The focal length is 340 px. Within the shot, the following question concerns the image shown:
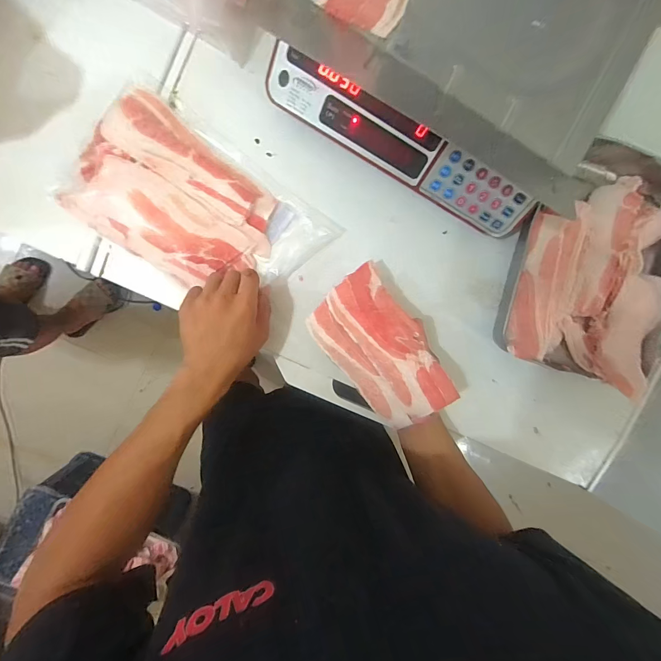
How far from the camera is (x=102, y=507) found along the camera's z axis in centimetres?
32.7

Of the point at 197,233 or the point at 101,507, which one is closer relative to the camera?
the point at 101,507

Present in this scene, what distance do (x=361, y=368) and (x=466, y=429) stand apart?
222mm

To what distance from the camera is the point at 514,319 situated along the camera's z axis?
46.6cm

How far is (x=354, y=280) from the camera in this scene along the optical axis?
42.1 centimetres

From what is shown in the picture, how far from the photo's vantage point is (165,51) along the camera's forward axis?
41.4 cm

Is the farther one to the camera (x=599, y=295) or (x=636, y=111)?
(x=636, y=111)

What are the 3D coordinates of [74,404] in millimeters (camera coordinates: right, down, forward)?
(-1220, 355, 1580)

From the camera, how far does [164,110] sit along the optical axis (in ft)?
1.346

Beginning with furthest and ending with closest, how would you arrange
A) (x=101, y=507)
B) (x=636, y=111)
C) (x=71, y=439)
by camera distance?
(x=71, y=439) > (x=636, y=111) > (x=101, y=507)

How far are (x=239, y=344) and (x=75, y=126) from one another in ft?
1.113

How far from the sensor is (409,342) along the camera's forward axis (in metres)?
0.423

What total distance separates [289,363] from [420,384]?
0.597 feet

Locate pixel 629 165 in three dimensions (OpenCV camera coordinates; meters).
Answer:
(0.429, -0.235, 0.495)

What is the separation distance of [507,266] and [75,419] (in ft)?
6.311

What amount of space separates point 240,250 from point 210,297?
0.091 m

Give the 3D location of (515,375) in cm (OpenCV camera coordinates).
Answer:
(26.7, 6.5, 48.1)

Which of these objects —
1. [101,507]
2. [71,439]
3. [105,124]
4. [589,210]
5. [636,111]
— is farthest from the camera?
[71,439]

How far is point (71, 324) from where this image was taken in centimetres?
129.5

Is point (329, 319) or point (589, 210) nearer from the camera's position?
point (329, 319)

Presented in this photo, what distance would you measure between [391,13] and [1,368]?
179.8 centimetres

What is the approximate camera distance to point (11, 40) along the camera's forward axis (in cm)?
39.4

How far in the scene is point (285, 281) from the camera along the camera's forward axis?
1.489 ft
